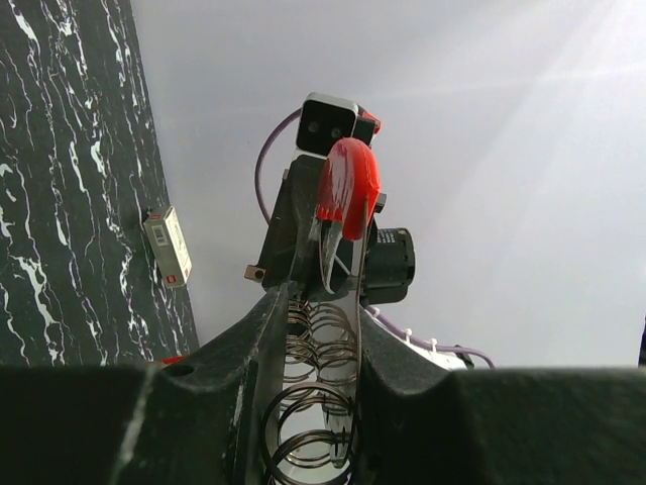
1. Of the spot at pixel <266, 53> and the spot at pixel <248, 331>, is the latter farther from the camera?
no
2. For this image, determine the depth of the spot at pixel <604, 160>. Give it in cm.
76
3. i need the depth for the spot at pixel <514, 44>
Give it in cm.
73
